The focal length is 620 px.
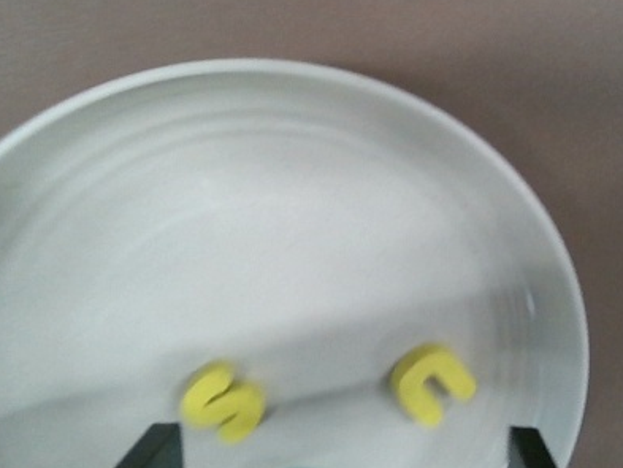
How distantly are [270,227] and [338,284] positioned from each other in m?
0.03

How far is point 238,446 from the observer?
208mm

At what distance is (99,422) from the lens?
0.20m

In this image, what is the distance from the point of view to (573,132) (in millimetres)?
187

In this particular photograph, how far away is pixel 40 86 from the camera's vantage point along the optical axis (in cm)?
18.0

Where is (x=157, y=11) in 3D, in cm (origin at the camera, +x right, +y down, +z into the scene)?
(-4.2, -6.2, 17.5)

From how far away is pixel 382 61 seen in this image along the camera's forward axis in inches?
7.08

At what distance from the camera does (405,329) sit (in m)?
0.20

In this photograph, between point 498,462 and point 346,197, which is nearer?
point 346,197

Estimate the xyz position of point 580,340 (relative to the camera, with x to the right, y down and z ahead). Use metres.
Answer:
(0.082, 0.033, 0.179)

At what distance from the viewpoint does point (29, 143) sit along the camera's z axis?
0.16 meters

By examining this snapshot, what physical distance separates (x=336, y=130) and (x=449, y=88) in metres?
0.04

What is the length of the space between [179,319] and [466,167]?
98mm

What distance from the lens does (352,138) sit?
173 millimetres

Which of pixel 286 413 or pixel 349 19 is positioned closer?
pixel 349 19

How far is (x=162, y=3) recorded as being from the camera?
174 mm

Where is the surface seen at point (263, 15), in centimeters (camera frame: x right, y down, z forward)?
(-1.3, -6.2, 17.6)

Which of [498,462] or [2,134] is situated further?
[498,462]

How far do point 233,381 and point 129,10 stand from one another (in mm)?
114

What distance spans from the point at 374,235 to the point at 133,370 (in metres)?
0.09

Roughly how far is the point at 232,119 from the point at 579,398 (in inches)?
5.32
